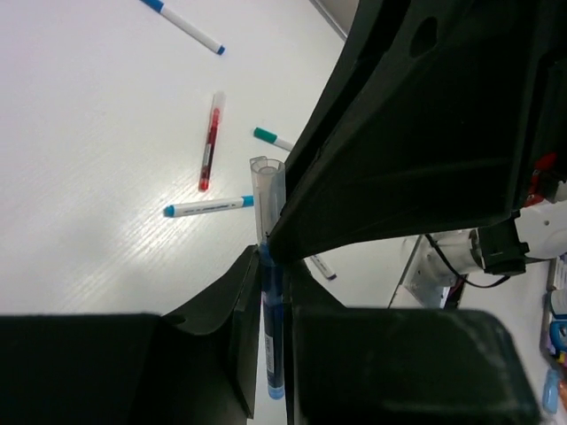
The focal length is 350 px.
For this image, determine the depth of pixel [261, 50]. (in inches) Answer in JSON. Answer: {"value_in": 20.9}
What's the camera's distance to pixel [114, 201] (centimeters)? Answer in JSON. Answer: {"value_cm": 35.8}
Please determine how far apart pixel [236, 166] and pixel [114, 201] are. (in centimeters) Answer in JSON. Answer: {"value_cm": 15.1}
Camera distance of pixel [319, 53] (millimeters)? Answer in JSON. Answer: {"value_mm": 601}
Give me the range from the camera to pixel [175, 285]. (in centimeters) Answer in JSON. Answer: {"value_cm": 36.5}
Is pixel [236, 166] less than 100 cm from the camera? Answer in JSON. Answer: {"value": true}
